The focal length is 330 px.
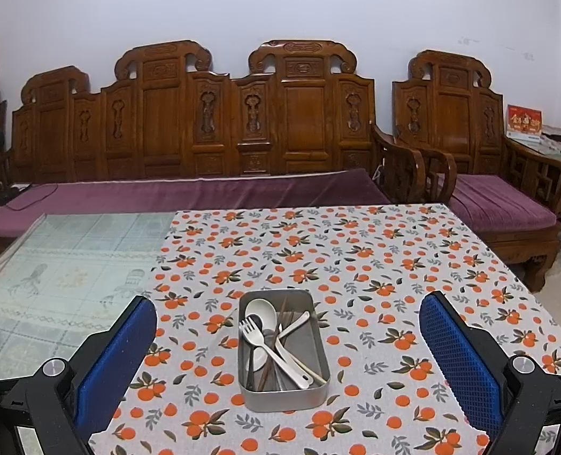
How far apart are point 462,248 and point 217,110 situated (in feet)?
4.066

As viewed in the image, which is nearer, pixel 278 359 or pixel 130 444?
pixel 130 444

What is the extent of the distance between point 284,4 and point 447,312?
5.444 feet

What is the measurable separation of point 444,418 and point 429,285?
320mm

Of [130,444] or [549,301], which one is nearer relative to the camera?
[130,444]

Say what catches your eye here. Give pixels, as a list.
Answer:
- glass tabletop [76, 268]

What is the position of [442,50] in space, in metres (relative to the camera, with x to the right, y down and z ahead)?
(0.864, -0.933, 1.411)

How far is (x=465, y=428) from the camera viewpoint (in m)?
0.344

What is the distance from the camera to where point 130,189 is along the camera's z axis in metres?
1.413

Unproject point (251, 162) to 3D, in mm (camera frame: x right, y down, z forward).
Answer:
(-141, -312, 1548)

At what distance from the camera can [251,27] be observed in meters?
1.381

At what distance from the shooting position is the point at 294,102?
4.894ft

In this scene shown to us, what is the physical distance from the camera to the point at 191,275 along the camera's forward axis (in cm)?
68.7

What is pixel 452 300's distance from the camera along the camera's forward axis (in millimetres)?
586

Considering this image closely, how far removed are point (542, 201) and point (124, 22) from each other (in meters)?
2.295

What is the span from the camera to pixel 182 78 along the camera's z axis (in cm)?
144.4

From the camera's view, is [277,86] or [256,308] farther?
[277,86]

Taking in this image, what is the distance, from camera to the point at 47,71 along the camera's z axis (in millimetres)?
1400
